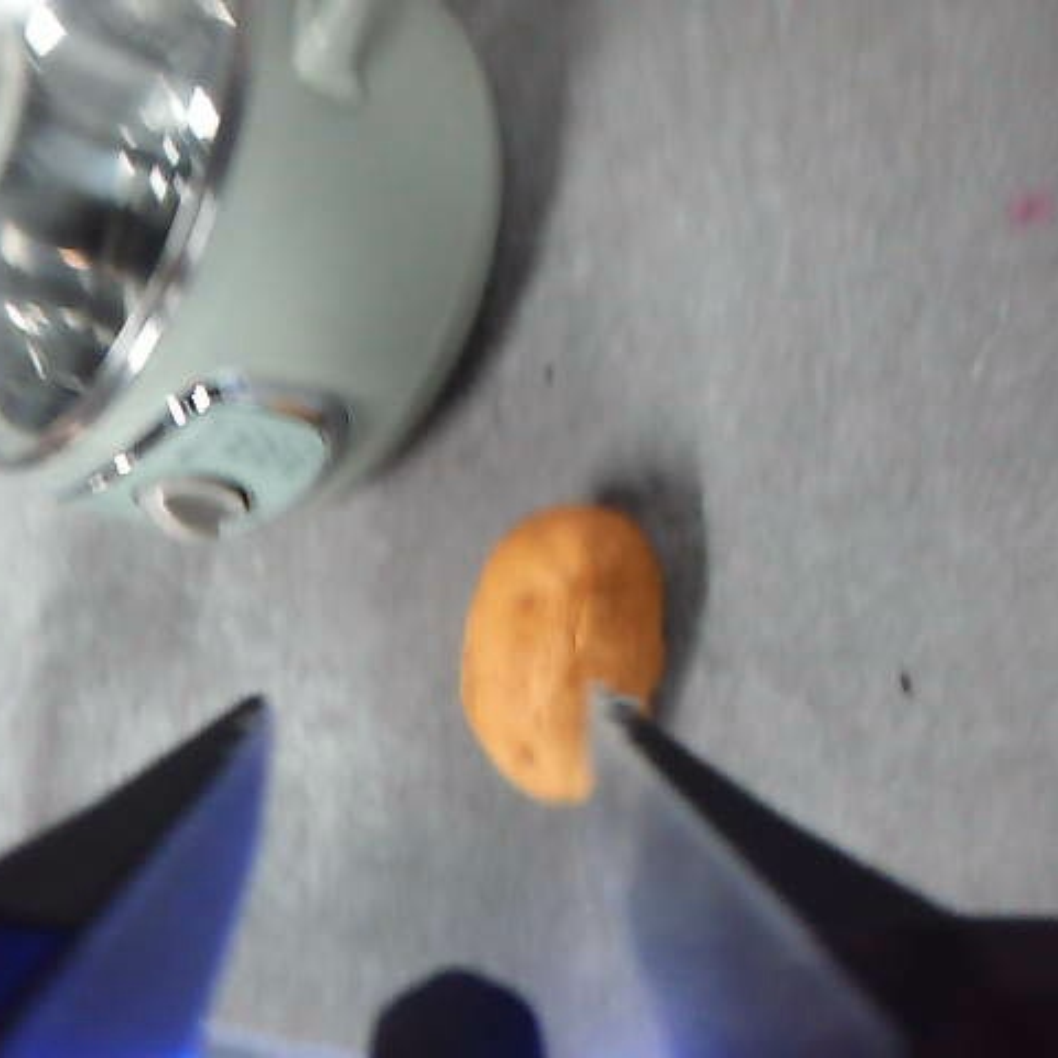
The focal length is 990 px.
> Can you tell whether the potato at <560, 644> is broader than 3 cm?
yes
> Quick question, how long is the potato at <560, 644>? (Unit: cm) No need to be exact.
Around 9 cm, longest side.
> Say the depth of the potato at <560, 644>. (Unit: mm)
296 mm or so.
